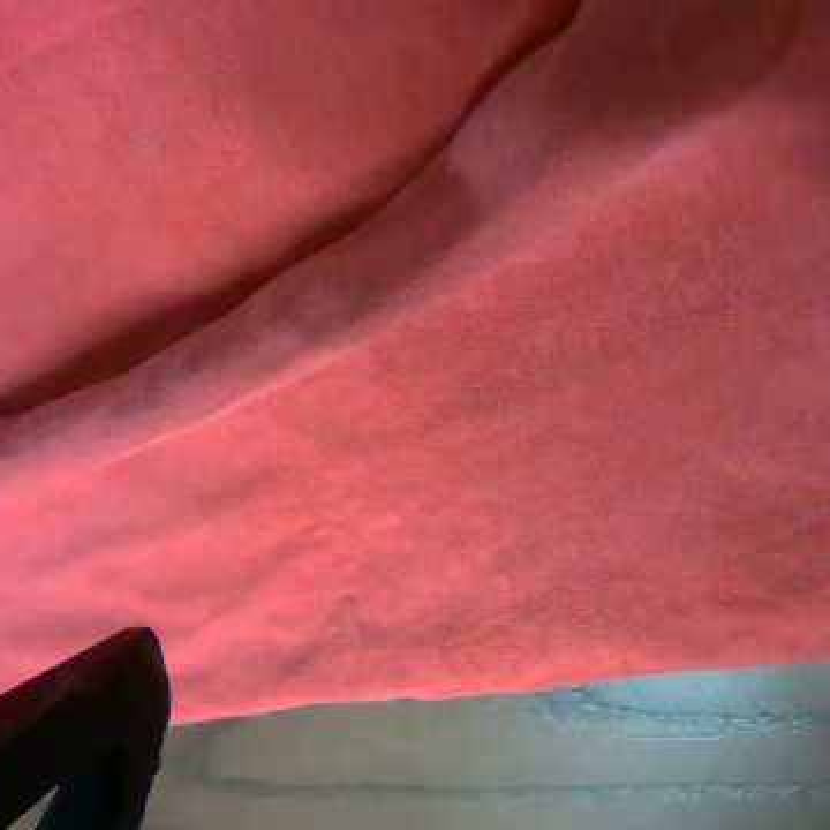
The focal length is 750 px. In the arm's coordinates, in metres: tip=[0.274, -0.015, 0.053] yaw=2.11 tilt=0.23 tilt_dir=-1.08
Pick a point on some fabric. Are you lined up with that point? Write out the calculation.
Fabric: at (446, 346)
Going straight down, the gripper lands at: (602, 457)
Offset right in the image: about -0.032 m
Offset up in the image: about 0.022 m
Image right, in the arm's axes = (cos(yaw), sin(yaw)) = (cos(2.11), sin(2.11)) = (-0.513, 0.858)
Image up, in the arm's axes = (-sin(yaw), cos(yaw)) = (-0.858, -0.513)
Move = offset right * image right + offset up * image up = -0.032 * (-0.513, 0.858) + 0.022 * (-0.858, -0.513) = (-0.002, -0.039) m
New position = tip + move = (0.274, -0.015) + (-0.002, -0.039) = (0.272, -0.054) m
Distance to move = sqrt((-0.002)^2 + (-0.039)^2) = 0.039 m
Lined up (within 0.02 m)? 0.039 >= 0.02, so no
